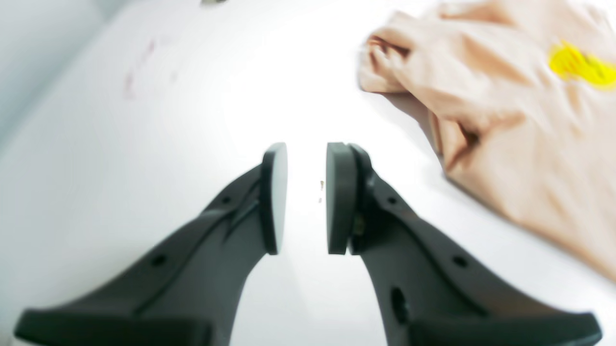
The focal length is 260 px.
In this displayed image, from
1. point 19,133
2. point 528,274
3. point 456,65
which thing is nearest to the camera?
point 528,274

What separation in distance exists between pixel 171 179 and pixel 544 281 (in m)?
0.315

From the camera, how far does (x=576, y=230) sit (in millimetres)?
182

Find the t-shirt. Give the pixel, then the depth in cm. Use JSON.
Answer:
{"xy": [505, 119], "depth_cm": 20.3}

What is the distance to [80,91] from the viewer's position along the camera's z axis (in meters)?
0.371

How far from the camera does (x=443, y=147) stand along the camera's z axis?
23.0 centimetres

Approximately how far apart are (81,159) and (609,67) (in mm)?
564

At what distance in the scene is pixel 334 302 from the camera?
17.9 cm

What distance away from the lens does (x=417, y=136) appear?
10.00 inches

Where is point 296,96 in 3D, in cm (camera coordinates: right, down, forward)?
(-2.0, -9.4, 31.1)

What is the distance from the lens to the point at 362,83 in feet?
0.997

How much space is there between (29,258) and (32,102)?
0.278m

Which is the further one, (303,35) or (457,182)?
(303,35)

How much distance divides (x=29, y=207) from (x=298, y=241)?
0.924 feet

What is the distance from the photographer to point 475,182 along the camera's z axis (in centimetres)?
19.8

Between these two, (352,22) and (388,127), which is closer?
(388,127)

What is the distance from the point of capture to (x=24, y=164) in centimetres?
29.8

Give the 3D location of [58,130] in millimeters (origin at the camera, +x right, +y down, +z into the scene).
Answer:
(-322, -58, 326)
